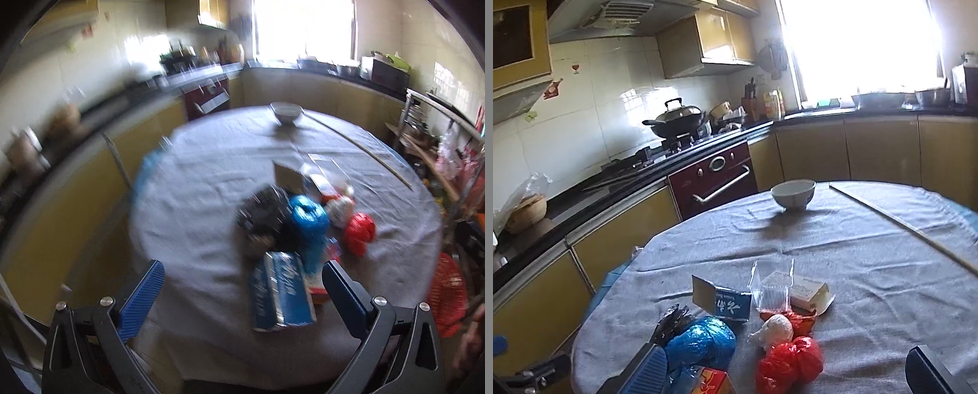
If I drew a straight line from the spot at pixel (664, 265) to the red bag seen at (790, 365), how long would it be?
449 mm.
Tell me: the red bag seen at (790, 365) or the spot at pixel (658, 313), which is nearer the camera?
The red bag seen at (790, 365).
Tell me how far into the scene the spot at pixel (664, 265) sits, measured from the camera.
636 mm.
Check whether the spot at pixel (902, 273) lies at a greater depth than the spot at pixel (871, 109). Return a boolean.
False
